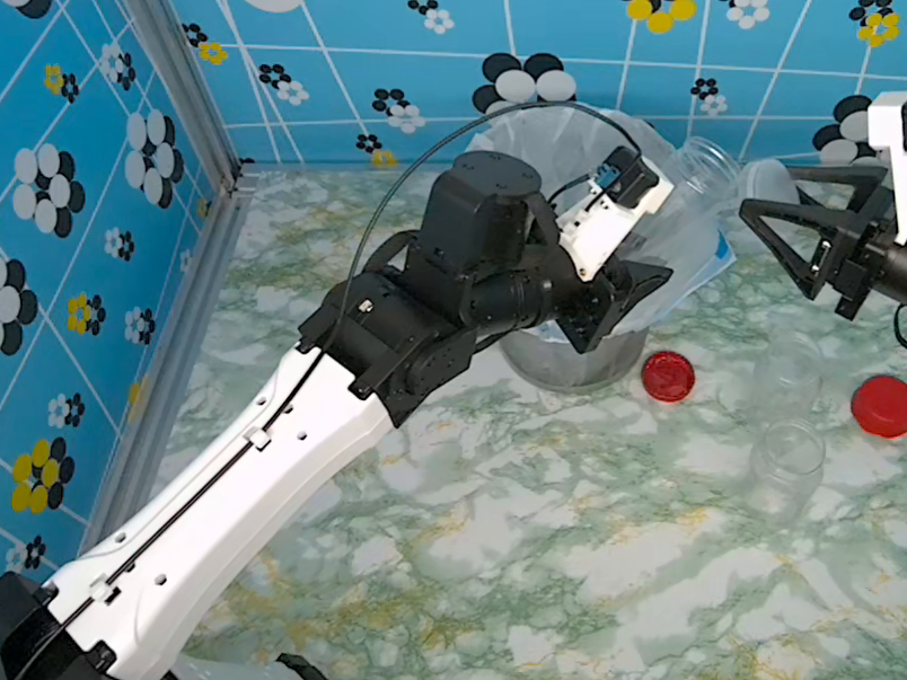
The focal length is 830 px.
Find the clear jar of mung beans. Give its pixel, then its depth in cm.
(794, 394), 100.9 cm
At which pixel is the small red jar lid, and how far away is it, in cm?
(668, 377), 101.1 cm
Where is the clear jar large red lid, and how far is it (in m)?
(781, 486), 0.928 m
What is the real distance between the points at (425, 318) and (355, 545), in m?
0.50
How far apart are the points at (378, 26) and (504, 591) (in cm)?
70.9
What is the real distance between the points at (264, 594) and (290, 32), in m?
0.68
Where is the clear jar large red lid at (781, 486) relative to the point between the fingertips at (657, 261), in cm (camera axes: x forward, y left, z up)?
25.2, -16.5, -25.8
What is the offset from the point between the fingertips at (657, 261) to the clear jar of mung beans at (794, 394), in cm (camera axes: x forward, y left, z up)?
33.3, -20.2, -16.9
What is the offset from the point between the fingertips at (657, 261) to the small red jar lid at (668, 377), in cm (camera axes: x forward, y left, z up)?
33.6, -4.9, -14.9
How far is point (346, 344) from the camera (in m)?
0.48
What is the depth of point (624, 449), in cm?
95.0
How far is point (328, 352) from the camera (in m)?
0.48
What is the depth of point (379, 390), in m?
0.46
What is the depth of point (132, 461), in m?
0.99
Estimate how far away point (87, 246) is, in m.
0.94
